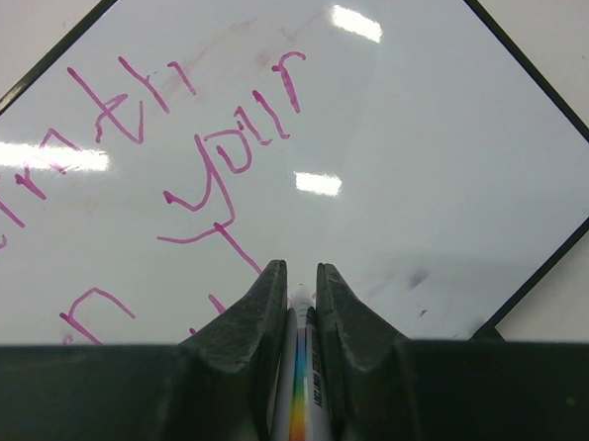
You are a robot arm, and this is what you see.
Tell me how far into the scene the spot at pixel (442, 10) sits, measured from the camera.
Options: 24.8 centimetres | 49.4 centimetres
24.8 centimetres
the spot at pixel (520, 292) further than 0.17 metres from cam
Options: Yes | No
Yes
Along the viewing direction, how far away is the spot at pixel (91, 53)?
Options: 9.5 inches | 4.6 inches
9.5 inches
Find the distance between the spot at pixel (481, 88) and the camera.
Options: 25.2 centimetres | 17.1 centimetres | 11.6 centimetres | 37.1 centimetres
25.2 centimetres
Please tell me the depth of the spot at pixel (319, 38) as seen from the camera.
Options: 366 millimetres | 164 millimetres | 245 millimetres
245 millimetres
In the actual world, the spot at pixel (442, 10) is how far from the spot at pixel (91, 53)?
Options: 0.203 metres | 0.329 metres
0.203 metres
